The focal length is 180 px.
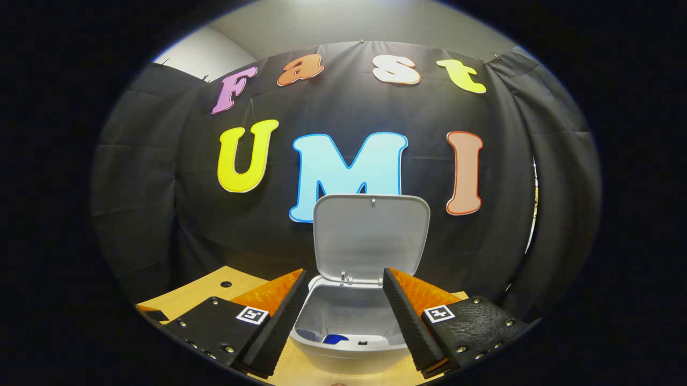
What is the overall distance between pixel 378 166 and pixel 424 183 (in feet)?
0.48

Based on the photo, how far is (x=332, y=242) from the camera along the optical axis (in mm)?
288

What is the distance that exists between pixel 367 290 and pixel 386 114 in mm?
540

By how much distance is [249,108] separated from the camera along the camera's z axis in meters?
0.55

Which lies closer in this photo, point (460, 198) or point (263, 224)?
point (460, 198)

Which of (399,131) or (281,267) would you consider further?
(281,267)

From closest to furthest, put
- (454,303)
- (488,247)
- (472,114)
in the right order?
1. (454,303)
2. (472,114)
3. (488,247)

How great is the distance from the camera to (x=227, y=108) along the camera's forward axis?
1.854 ft

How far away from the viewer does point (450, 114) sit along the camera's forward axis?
434 millimetres

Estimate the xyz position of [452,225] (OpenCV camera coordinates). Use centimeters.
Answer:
(34.5, 10.2, 47.2)

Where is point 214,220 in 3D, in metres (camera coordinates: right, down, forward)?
(-0.574, 0.112, 0.587)

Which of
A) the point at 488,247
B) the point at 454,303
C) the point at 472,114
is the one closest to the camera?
the point at 454,303

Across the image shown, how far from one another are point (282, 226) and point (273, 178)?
18.2 centimetres

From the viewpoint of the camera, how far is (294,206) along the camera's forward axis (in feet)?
1.66

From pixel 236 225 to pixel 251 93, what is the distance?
67.5 cm

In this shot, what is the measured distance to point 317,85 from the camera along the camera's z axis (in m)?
0.51

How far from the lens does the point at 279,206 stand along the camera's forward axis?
53.2 centimetres

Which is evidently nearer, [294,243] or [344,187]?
[344,187]

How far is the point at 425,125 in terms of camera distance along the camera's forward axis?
17.66 inches

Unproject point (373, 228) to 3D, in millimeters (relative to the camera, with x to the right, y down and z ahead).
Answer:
(45, 55, 270)

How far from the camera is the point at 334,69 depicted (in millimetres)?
495

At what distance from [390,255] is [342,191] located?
256mm

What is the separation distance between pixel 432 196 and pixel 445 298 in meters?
0.44
